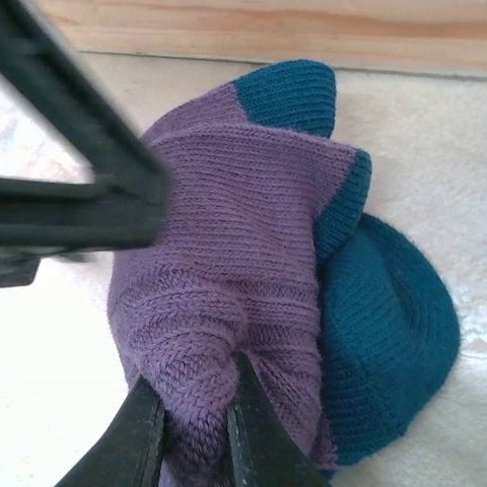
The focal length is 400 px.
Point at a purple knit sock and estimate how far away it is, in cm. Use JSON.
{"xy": [225, 284], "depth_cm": 8.7}
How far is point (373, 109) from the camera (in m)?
0.14
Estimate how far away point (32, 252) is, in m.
0.06
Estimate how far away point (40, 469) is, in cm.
14.3
